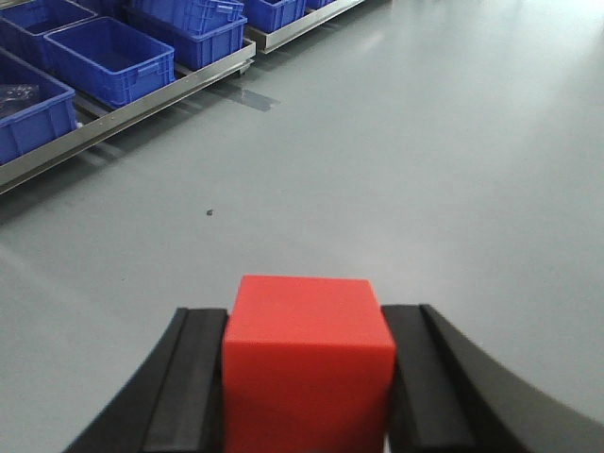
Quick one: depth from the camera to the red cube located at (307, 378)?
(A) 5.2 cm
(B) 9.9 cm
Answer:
B
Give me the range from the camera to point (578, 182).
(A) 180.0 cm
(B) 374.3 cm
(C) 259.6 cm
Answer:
A
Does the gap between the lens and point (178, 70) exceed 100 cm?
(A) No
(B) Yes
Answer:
B
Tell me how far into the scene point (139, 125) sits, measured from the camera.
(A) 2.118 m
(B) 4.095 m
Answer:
A
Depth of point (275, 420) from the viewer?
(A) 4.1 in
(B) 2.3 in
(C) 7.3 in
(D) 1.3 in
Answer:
A
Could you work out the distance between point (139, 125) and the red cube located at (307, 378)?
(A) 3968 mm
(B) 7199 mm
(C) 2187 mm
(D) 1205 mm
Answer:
C
